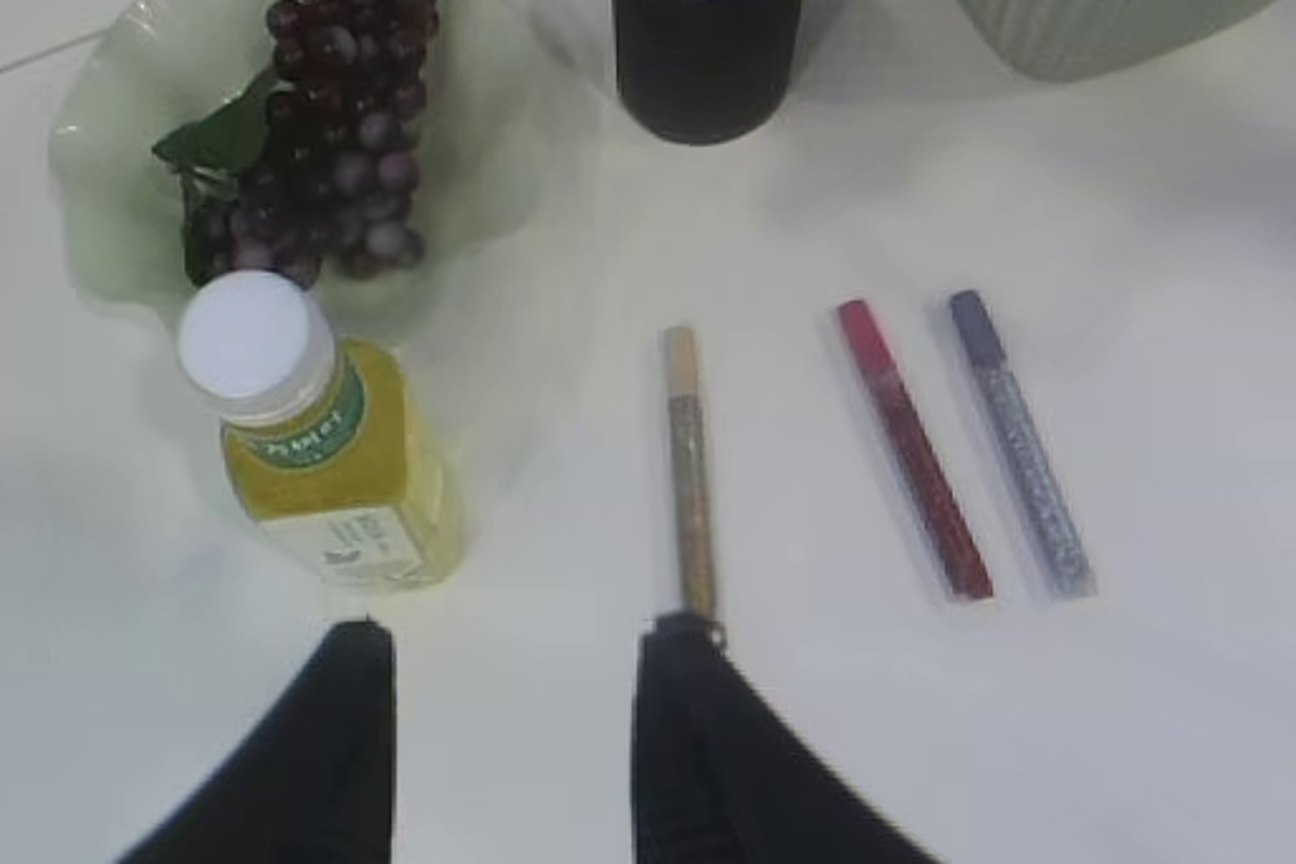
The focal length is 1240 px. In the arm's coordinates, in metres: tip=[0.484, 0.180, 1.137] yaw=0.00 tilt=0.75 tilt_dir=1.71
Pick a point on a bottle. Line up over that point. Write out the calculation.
Bottle: pixel (332, 458)
Spot straight below the gripper: (622, 830)
Error right in the image ≈ -0.080 m
Error up in the image ≈ 0.101 m
Image right, in the arm's axes = (cos(yaw), sin(yaw)) = (cos(0.00), sin(0.00)) = (1.000, 0.000)
Image up, in the arm's axes = (-sin(yaw), cos(yaw)) = (0.000, 1.000)
Move = error right × image right + error up × image up = -0.080 × (1.000, 0.000) + 0.101 × (0.000, 1.000) = (-0.080, 0.101) m
Goal = tip + move = (0.484, 0.180) + (-0.080, 0.101) = (0.404, 0.281) m
Distance to move = √((-0.080)² + 0.101²) = 0.129 m
Already lined up (within 0.02 m)? 0.129 ≥ 0.02, so no
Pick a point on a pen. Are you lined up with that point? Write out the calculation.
Pen: pixel (1039, 496)
Spot straight below the gripper: (622, 830)
Error right in the image ≈ 0.163 m
Error up in the image ≈ 0.122 m
Image right, in the arm's axes = (cos(yaw), sin(yaw)) = (cos(0.00), sin(0.00)) = (1.000, 0.000)
Image up, in the arm's axes = (-sin(yaw), cos(yaw)) = (0.000, 1.000)
Move = error right × image right + error up × image up = 0.163 × (1.000, 0.000) + 0.122 × (0.000, 1.000) = (0.163, 0.122) m
Goal = tip + move = (0.484, 0.180) + (0.163, 0.122) = (0.647, 0.302) m
Distance to move = √(0.163² + 0.122²) = 0.204 m
Lined up (within 0.02 m)? 0.204 ≥ 0.02, so no
